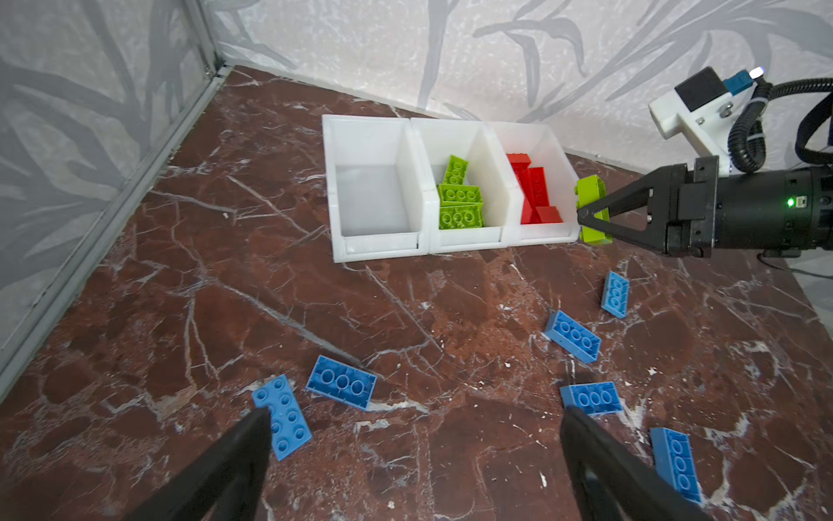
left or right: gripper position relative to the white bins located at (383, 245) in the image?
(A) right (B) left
(A) right

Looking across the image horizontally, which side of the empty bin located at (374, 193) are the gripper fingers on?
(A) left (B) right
(B) right

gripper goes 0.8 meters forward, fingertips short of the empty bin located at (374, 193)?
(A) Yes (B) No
(B) No

